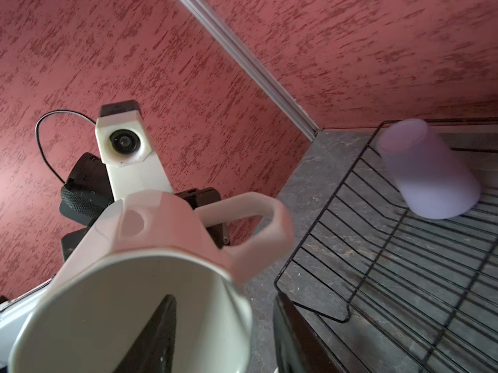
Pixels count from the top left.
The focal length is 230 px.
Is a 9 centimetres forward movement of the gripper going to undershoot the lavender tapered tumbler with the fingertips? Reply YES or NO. YES
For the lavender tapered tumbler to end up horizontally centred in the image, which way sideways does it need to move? Left
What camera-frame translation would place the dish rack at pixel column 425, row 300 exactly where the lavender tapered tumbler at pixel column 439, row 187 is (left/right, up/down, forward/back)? Right 0.0 centimetres, then up 14.9 centimetres, then back 2.0 centimetres
